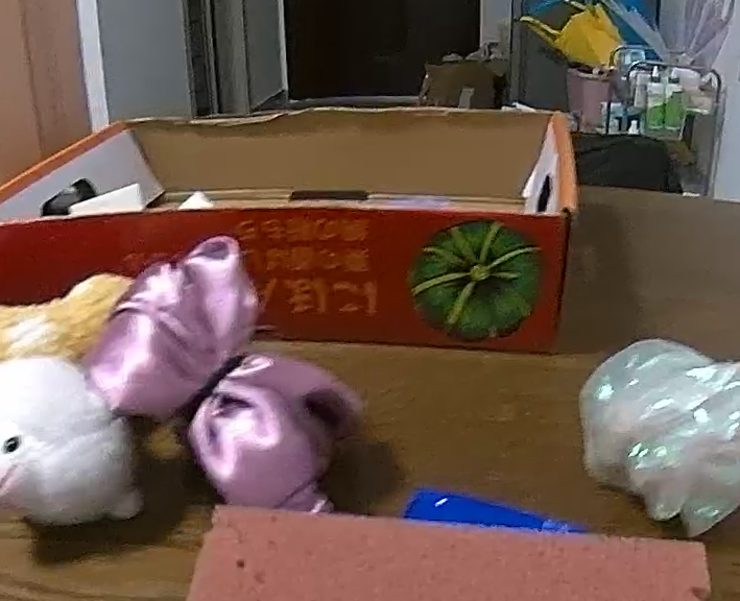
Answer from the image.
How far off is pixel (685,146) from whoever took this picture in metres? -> 1.91
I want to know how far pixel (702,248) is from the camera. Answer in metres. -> 0.48
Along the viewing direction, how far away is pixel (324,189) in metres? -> 0.58
